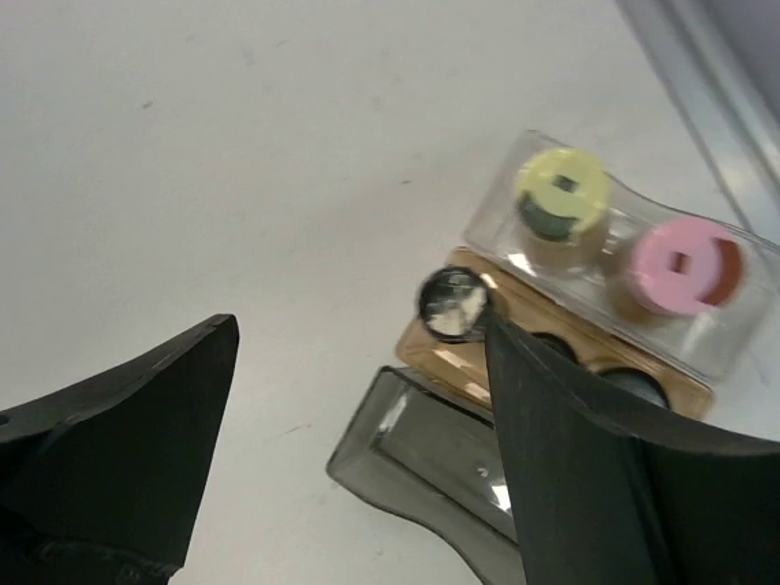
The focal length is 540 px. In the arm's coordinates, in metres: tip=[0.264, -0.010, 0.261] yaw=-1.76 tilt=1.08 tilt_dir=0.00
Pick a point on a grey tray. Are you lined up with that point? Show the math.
Grey tray: pixel (437, 454)
Spot straight below the gripper: (457, 336)
Error right in the picture ≈ -0.038 m
Error up in the picture ≈ -0.080 m
Picture right, in the arm's axes = (cos(yaw), sin(yaw)) = (cos(-1.76), sin(-1.76)) = (-0.188, -0.982)
Picture up, in the arm's axes = (-sin(yaw), cos(yaw)) = (0.982, -0.188)
Move = error right · picture right + error up · picture up = -0.038 · (-0.188, -0.982) + (-0.080) · (0.982, -0.188) = (-0.071, 0.052) m
Goal = tip + move = (0.264, -0.010) + (-0.071, 0.052) = (0.193, 0.042) m
Distance to move = √((-0.071)² + 0.052²) = 0.088 m
Lined up (within 0.02 m)? 0.088 ≥ 0.02, so no
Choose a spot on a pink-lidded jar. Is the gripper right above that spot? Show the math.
Pink-lidded jar: pixel (685, 268)
Spot straight below the gripper: (457, 336)
Error right in the picture ≈ 0.108 m
Error up in the picture ≈ 0.032 m
Picture right, in the arm's axes = (cos(yaw), sin(yaw)) = (cos(-1.76), sin(-1.76)) = (-0.188, -0.982)
Picture up, in the arm's axes = (-sin(yaw), cos(yaw)) = (0.982, -0.188)
Move = error right · picture right + error up · picture up = 0.108 · (-0.188, -0.982) + 0.032 · (0.982, -0.188) = (0.011, -0.112) m
Goal = tip + move = (0.264, -0.010) + (0.011, -0.112) = (0.275, -0.122) m
Distance to move = √(0.011² + (-0.112)²) = 0.113 m
Lined up (within 0.02 m)? 0.113 ≥ 0.02, so no
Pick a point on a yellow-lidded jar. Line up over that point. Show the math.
Yellow-lidded jar: pixel (563, 189)
Spot straight below the gripper: (457, 336)
Error right in the picture ≈ 0.055 m
Error up in the picture ≈ 0.074 m
Picture right, in the arm's axes = (cos(yaw), sin(yaw)) = (cos(-1.76), sin(-1.76)) = (-0.188, -0.982)
Picture up, in the arm's axes = (-sin(yaw), cos(yaw)) = (0.982, -0.188)
Move = error right · picture right + error up · picture up = 0.055 · (-0.188, -0.982) + 0.074 · (0.982, -0.188) = (0.062, -0.068) m
Goal = tip + move = (0.264, -0.010) + (0.062, -0.068) = (0.326, -0.078) m
Distance to move = √(0.062² + (-0.068)²) = 0.092 m
Lined up to begin with (within 0.02 m)? 0.092 ≥ 0.02, so no
